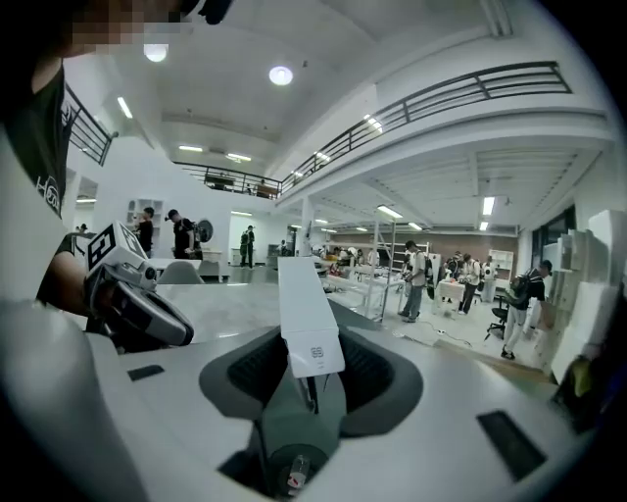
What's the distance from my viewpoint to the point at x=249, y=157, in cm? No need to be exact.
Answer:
657 cm
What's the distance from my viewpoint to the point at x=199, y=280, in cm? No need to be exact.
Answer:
115 cm
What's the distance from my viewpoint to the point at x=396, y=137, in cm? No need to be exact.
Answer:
155 cm
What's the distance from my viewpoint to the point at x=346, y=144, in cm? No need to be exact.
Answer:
299 cm
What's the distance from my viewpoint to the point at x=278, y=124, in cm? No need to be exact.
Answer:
449 cm
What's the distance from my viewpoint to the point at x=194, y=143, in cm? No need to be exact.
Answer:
486 cm
